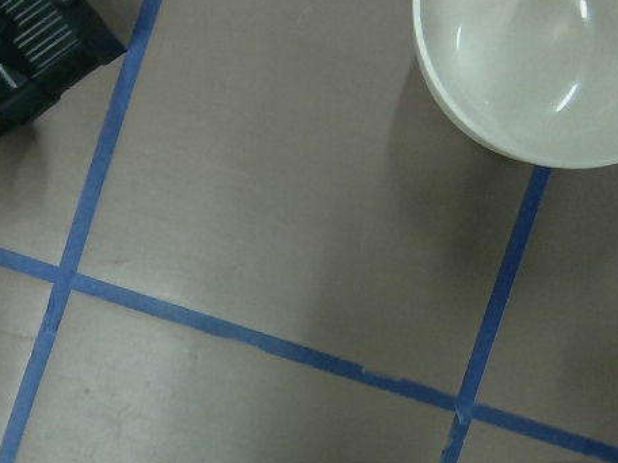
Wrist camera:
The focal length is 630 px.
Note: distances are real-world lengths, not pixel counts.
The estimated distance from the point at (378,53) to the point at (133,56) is 0.138 meters.
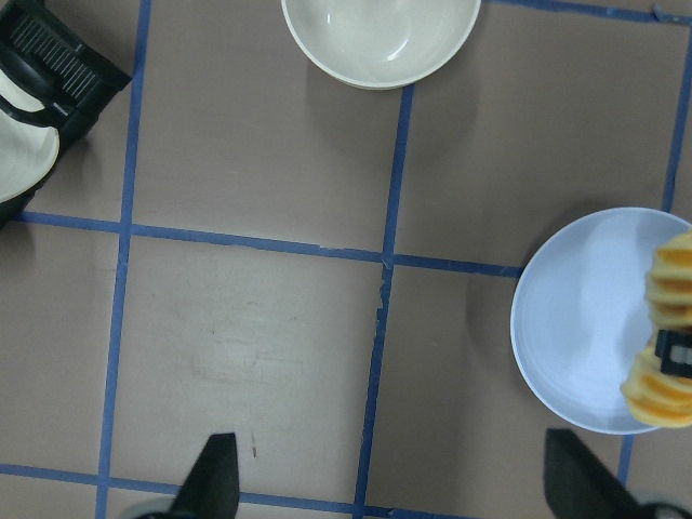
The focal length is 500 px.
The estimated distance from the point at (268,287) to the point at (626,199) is 0.341 meters.
